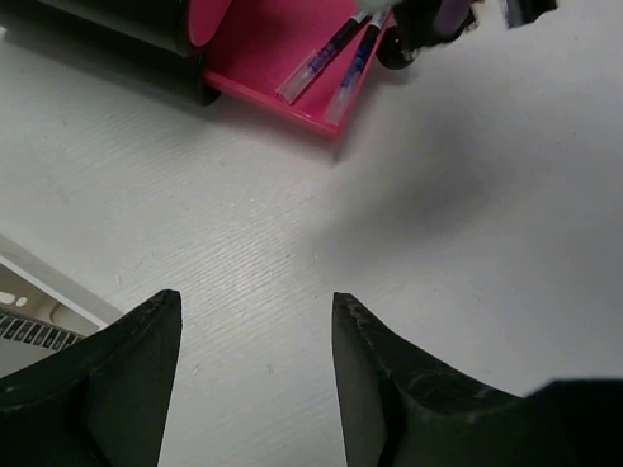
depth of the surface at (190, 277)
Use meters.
0.343 meters
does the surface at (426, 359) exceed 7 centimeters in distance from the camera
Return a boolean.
True
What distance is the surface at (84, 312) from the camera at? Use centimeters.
24.9 centimeters
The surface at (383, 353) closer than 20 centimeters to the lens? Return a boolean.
True
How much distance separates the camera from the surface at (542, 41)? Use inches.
15.8 inches
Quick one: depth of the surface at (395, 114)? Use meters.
0.381 meters
